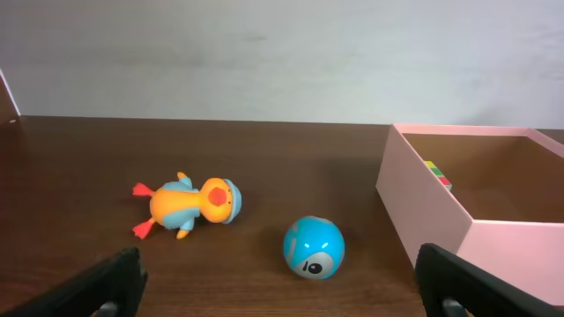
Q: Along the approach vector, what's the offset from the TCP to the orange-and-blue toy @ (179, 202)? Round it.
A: 7 inches
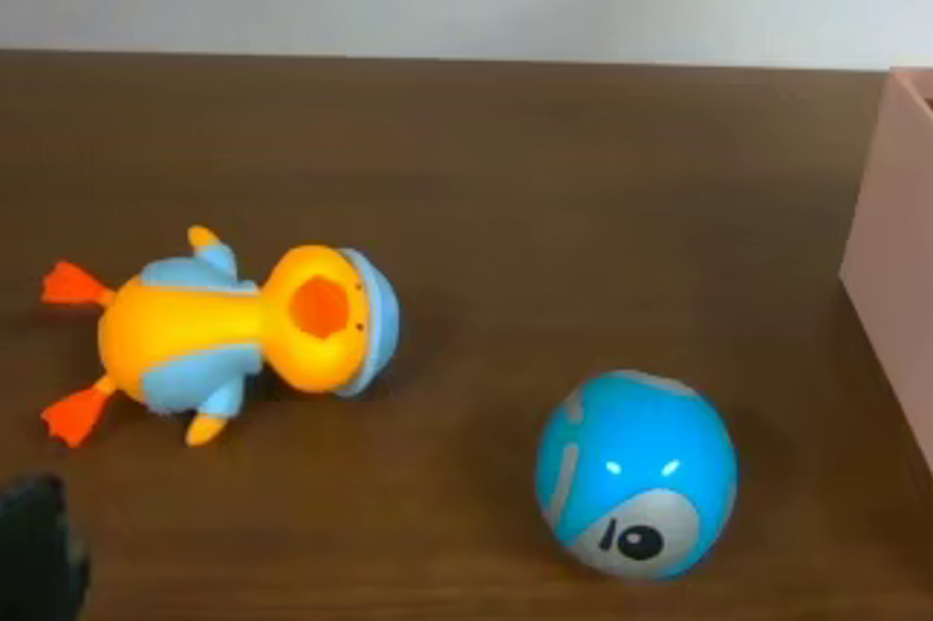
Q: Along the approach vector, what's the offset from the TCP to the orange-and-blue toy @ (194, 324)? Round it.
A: 7 inches
